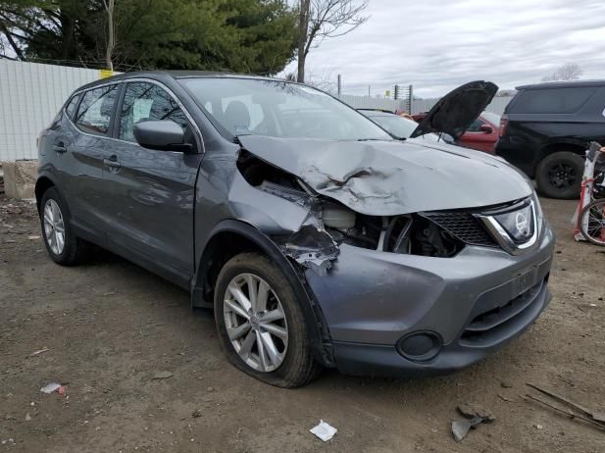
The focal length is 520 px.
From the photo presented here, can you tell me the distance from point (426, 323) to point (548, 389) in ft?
3.41

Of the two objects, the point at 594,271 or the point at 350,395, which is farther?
the point at 594,271

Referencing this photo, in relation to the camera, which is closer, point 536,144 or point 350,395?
point 350,395

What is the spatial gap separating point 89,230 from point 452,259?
3115 mm

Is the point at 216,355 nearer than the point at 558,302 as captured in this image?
Yes

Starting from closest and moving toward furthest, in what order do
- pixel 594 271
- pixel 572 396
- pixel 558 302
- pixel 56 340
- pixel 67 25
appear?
pixel 572 396
pixel 56 340
pixel 558 302
pixel 594 271
pixel 67 25

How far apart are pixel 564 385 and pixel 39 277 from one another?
4249 mm

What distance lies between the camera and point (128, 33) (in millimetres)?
13022

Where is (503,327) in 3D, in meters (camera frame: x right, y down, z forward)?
(1.02, 0.51, 2.63)

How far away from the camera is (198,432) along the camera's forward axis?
2.43 m

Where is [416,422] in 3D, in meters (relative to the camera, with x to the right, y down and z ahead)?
(0.56, 0.96, 2.53)

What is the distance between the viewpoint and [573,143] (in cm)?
844

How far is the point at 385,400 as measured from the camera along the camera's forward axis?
2714 millimetres

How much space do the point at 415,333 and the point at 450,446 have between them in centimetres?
54

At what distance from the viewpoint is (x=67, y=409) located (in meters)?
2.63

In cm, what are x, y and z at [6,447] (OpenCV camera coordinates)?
(-135, 101, 234)

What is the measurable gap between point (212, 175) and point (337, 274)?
101 centimetres

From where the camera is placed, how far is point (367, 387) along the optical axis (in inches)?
111

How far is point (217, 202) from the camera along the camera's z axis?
2864mm

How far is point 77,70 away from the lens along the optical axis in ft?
35.7

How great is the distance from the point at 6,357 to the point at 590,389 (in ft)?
11.2

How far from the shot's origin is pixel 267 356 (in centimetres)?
278

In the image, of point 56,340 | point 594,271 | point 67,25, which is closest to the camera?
point 56,340
